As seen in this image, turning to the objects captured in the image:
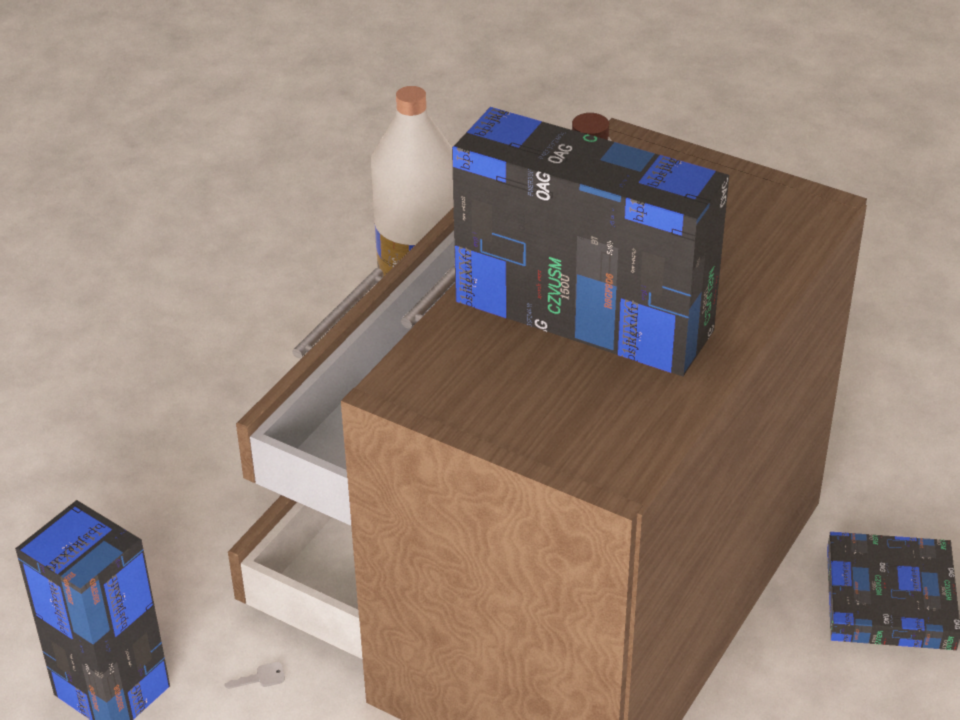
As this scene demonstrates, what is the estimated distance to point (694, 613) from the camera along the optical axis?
1.53 metres

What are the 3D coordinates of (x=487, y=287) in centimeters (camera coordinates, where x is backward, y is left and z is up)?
(-145.4, -0.6, 5.8)

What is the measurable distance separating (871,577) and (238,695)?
1.957 ft

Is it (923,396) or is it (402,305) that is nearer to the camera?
(402,305)

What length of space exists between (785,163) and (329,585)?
2.870 ft

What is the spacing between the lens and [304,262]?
83.36 inches

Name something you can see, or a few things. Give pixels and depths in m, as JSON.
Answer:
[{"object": "key", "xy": [262, 676], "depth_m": 1.659}]

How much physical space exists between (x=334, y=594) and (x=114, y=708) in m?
0.23

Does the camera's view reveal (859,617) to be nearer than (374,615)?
No

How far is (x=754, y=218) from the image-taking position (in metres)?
1.56

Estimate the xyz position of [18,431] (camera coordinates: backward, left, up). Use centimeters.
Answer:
(-190.9, 48.3, -7.5)

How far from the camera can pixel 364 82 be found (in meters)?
2.40

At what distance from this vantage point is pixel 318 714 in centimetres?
163.0

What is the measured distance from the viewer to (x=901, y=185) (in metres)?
2.22

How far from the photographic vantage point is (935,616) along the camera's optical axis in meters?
1.67

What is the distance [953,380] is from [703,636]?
0.53 metres

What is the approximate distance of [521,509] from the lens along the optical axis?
135.6 centimetres

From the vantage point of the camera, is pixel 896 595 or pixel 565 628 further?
pixel 896 595
